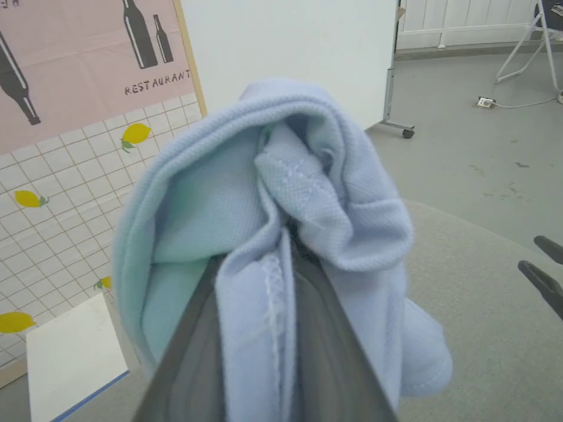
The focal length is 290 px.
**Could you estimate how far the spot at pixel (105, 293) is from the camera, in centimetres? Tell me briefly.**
The range from the camera to the spot at pixel (105, 293) is 79.5 cm.

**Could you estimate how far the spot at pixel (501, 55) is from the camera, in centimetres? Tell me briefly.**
The range from the camera to the spot at pixel (501, 55) is 265.5 cm.

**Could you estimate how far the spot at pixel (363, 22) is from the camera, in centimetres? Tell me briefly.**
The range from the camera to the spot at pixel (363, 22) is 131.7 cm.

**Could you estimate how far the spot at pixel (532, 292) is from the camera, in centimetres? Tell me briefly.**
The range from the camera to the spot at pixel (532, 292) is 51.5 cm.

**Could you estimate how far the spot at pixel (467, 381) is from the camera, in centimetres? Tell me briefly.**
The range from the camera to the spot at pixel (467, 381) is 40.1 cm.

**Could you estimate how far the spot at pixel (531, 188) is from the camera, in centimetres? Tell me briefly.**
The range from the camera to the spot at pixel (531, 188) is 127.3 cm.

